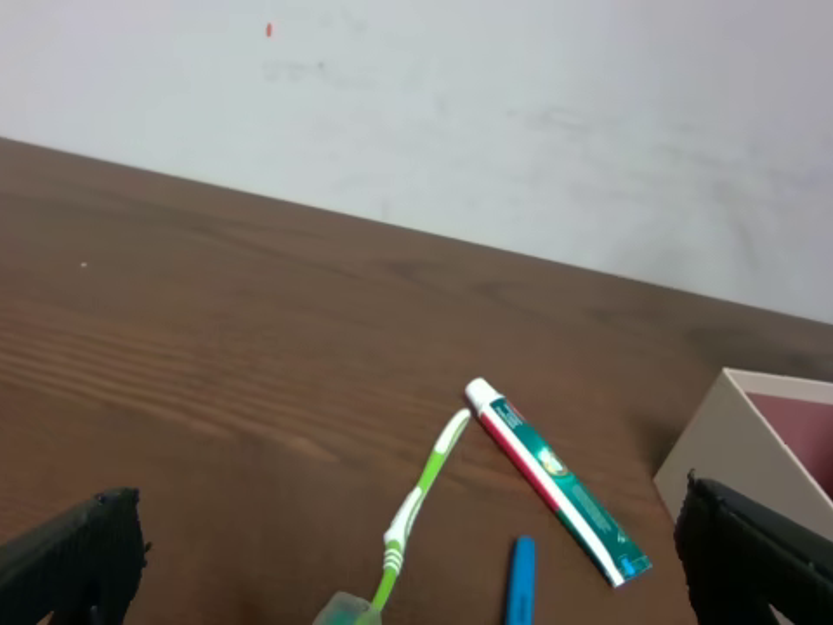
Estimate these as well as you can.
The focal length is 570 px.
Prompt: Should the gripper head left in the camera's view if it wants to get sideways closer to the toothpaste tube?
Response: No.

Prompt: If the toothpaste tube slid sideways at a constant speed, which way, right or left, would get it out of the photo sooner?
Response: Right.

